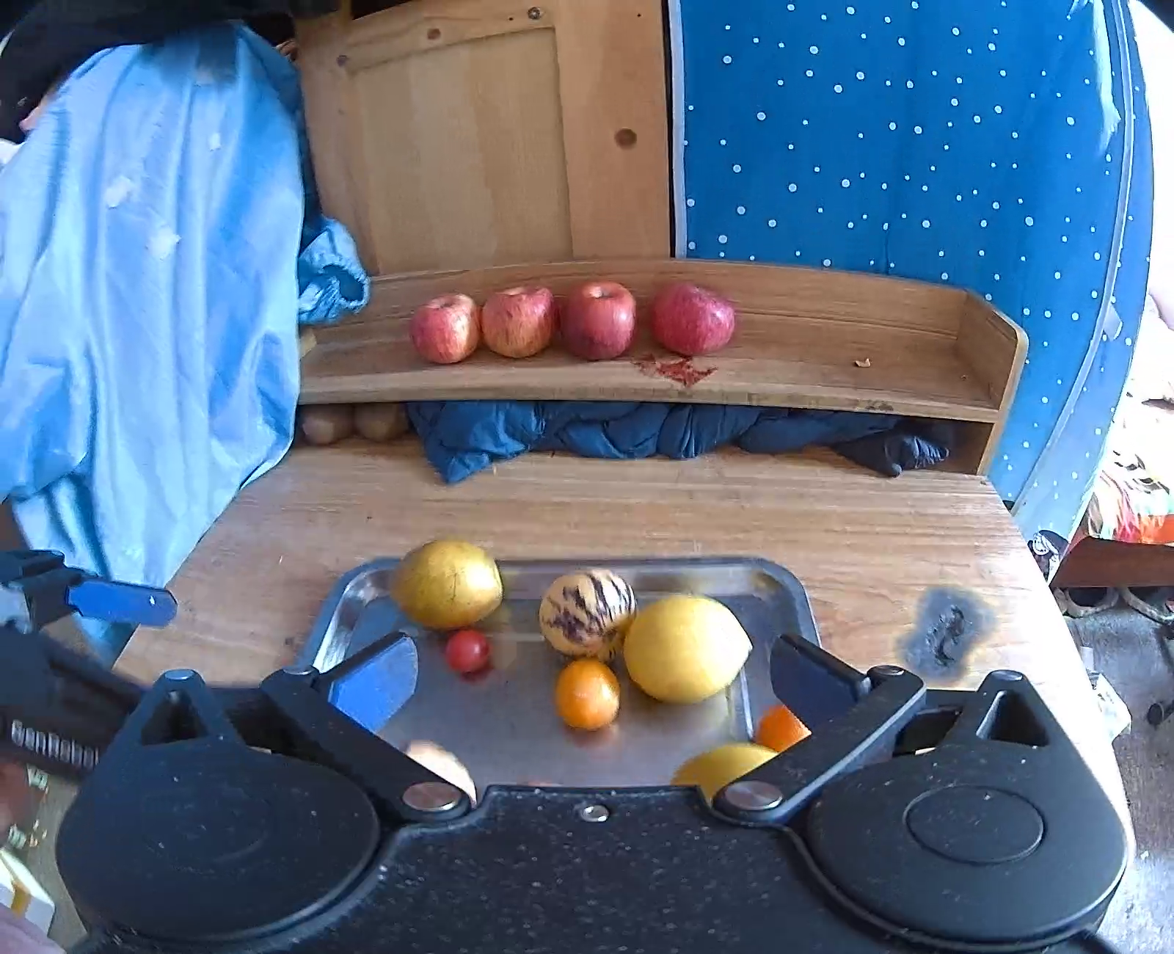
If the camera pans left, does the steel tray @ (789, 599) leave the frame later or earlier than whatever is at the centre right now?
earlier
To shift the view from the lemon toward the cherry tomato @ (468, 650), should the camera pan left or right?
left
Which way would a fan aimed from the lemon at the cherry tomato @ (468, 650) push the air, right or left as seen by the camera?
left
